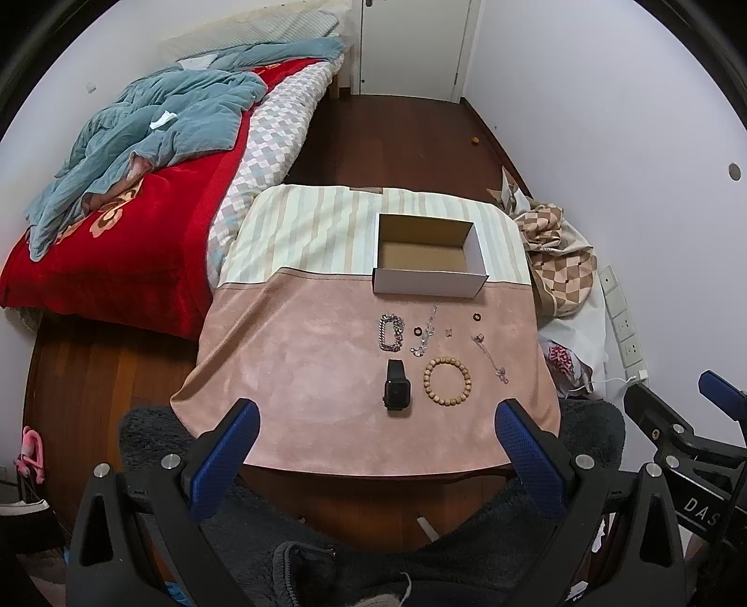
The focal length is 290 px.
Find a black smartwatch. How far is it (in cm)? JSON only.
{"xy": [398, 384], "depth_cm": 36.2}
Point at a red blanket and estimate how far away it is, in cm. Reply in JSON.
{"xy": [130, 264], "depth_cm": 46.5}
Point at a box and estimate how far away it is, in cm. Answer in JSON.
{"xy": [424, 256], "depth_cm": 52.2}
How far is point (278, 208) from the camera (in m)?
0.563
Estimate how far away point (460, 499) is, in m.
0.718
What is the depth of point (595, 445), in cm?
29.6
